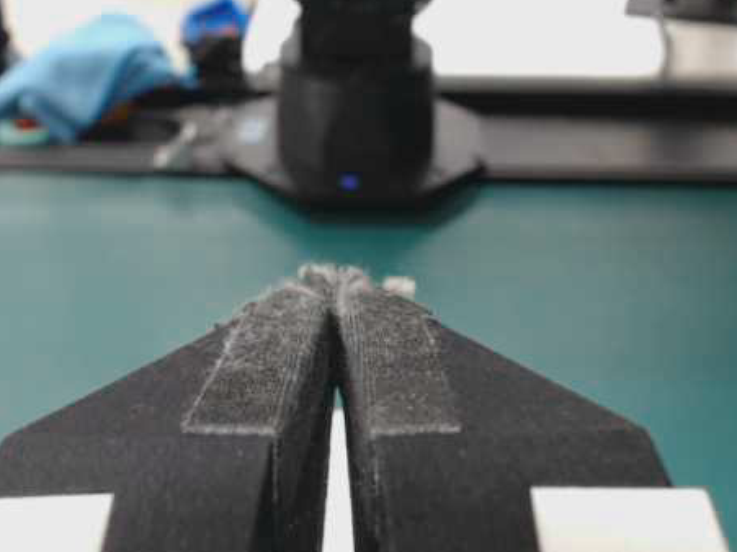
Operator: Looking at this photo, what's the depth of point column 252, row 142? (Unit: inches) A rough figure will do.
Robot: 34 inches
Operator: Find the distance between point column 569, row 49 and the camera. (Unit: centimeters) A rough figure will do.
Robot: 112 centimeters
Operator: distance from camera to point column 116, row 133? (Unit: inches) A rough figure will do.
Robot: 36 inches
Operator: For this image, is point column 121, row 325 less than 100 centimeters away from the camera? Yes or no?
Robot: Yes
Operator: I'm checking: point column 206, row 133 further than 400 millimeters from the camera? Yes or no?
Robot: Yes
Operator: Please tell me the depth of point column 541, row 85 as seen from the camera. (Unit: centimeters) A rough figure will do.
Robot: 100 centimeters
